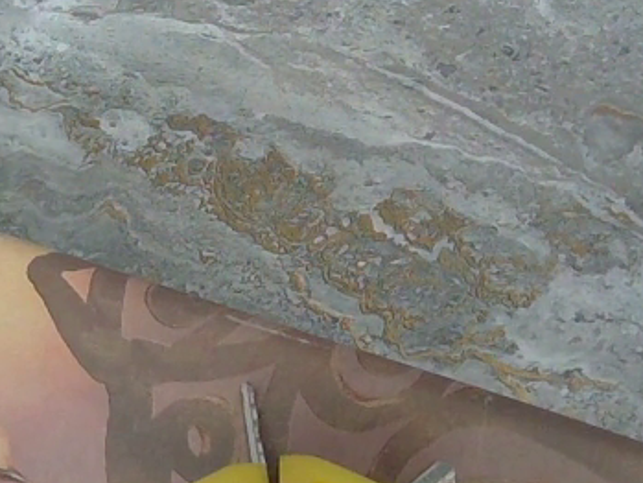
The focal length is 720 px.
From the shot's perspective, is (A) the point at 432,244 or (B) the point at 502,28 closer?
(A) the point at 432,244

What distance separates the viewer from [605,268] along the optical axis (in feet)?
0.657

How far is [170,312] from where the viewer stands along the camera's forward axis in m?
0.179

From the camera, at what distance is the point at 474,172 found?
0.210m

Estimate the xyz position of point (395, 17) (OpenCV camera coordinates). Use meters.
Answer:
(0.023, -0.071, 0.228)

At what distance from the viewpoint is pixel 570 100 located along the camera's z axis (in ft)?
0.712

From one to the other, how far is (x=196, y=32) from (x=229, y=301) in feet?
0.294

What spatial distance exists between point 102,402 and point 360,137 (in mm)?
104

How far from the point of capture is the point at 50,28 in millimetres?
228

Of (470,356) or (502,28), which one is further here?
(502,28)

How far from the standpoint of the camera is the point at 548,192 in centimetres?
20.7

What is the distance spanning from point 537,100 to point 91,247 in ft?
0.452

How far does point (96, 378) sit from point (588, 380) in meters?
0.125

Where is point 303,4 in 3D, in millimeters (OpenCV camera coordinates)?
(-6, -76, 230)

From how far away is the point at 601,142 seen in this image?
21.2 cm

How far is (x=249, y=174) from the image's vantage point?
21.0 cm

